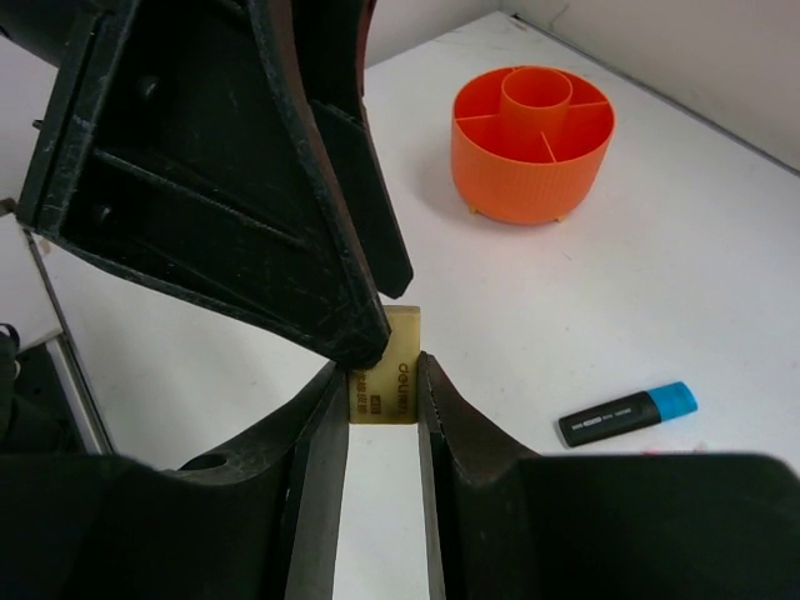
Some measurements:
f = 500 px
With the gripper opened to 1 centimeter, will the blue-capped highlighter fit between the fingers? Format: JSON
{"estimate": false}
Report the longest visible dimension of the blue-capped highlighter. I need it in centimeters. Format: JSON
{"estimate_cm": 10.7}
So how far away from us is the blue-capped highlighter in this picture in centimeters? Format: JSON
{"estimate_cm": 37.4}
